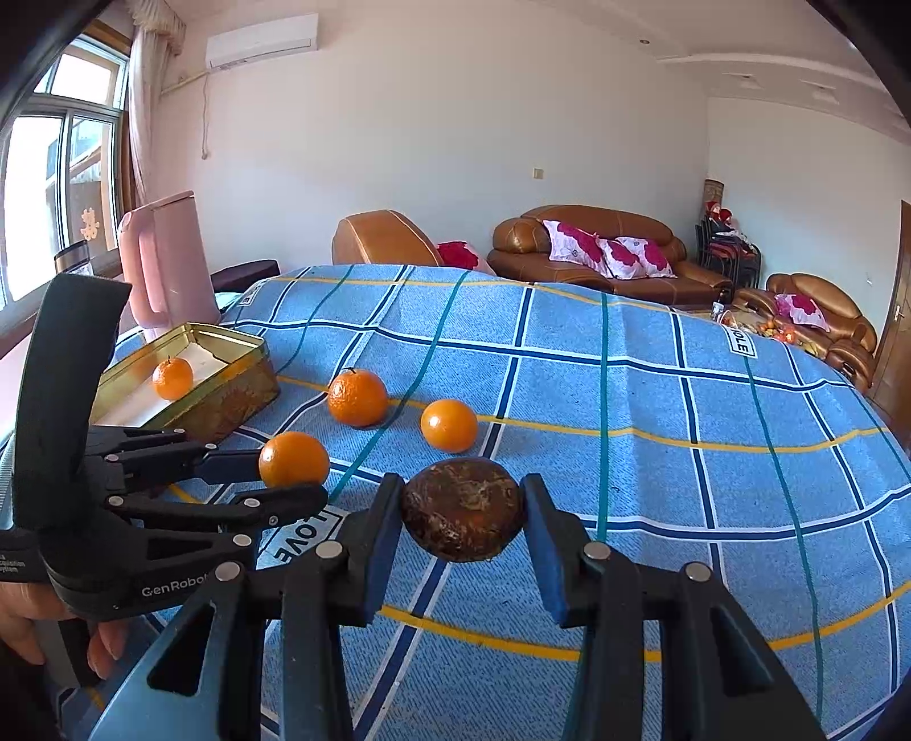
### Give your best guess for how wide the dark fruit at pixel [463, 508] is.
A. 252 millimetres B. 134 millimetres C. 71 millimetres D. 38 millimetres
D

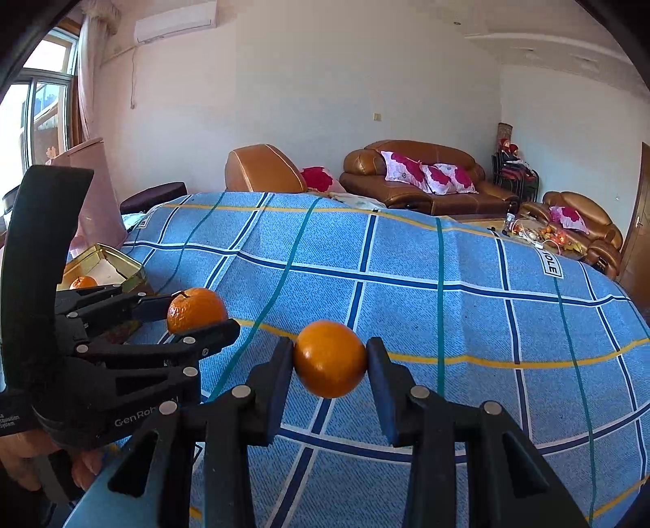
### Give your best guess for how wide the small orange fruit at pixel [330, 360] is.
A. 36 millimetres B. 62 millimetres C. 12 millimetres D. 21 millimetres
A

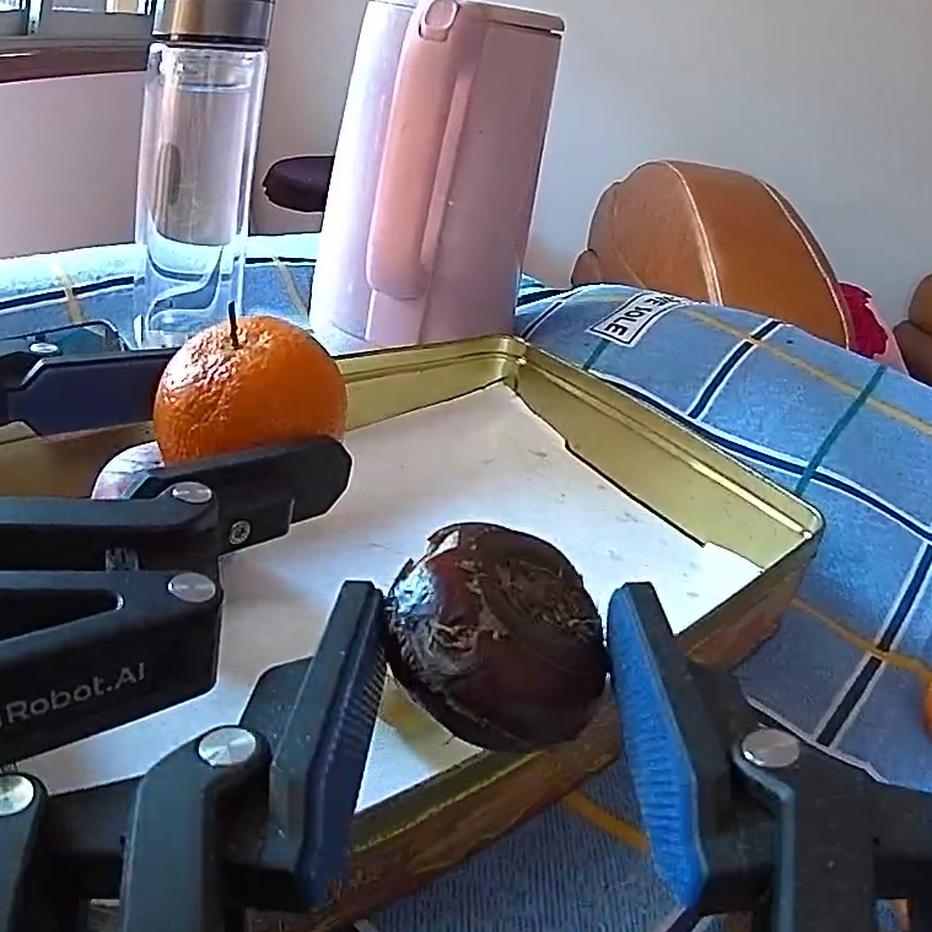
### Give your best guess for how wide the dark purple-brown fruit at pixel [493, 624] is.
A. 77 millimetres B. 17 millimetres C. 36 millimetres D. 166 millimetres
C

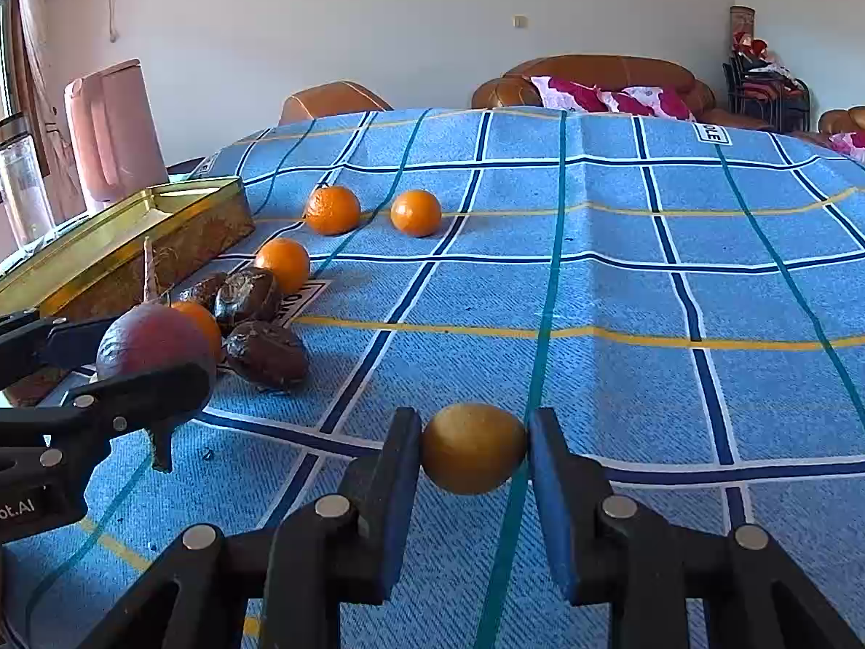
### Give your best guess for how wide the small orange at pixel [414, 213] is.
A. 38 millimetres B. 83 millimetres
A

